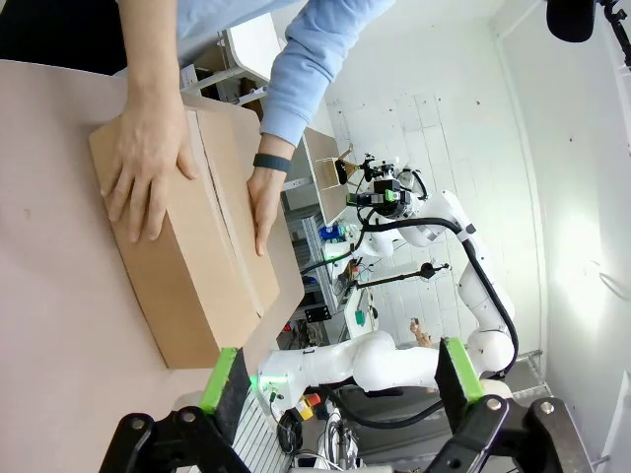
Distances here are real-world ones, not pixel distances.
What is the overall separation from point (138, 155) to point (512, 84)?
3356 millimetres

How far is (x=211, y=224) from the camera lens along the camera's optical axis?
1.606 feet

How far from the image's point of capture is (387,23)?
8.435 feet

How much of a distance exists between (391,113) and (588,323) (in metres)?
2.50

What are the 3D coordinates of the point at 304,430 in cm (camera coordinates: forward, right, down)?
(124.2, -4.4, 72.1)

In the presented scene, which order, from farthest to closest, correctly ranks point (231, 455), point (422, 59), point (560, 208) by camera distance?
point (422, 59) > point (560, 208) > point (231, 455)

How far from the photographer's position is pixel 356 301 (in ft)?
7.78

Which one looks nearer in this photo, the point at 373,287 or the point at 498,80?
the point at 498,80

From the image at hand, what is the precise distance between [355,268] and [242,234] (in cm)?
202.7

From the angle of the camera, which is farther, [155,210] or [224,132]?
[224,132]

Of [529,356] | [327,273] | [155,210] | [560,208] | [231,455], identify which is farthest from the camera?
[529,356]

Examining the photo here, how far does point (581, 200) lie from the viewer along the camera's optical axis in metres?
2.10

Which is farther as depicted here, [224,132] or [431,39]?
[431,39]

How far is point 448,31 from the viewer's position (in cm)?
270.3

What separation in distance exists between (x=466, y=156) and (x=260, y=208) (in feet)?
9.54

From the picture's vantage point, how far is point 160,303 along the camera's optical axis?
0.44 m

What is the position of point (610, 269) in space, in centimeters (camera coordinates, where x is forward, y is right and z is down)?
(182.7, 199.7, 18.6)

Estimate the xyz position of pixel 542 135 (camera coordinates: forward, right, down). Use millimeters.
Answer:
(2452, 1877, -881)

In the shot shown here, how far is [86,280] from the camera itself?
14.35 inches

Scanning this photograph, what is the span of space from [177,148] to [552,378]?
4214mm

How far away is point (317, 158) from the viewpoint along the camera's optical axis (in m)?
2.08

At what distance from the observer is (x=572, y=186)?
218.6 centimetres

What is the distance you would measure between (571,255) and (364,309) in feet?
5.90
